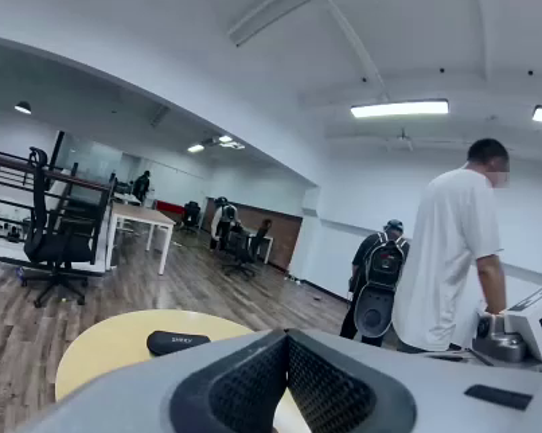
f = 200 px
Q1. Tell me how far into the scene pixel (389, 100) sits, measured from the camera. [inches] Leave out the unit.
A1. 91.2

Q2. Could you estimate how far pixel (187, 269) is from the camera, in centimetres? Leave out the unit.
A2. 318.3

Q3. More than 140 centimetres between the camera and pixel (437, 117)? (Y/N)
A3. Y

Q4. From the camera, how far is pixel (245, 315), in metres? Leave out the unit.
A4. 2.238

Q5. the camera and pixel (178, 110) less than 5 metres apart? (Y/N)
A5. Y

